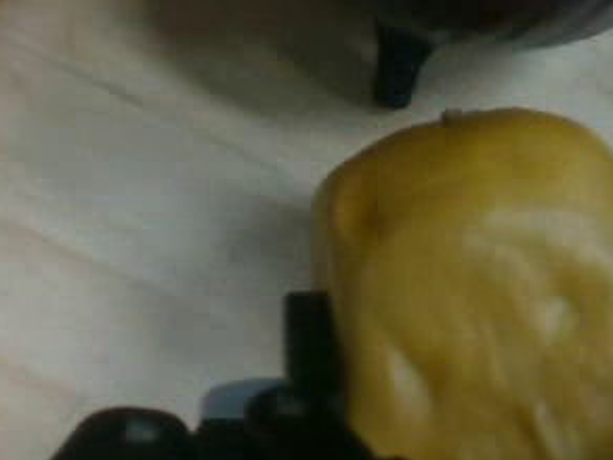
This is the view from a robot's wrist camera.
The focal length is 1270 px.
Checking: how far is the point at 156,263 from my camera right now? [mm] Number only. 246
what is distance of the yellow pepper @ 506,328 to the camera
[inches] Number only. 6.2
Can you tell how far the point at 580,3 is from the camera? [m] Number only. 0.198
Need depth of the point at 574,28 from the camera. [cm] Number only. 20.6
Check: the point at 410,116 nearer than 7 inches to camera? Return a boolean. False
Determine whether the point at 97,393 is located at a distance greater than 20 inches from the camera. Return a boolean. False
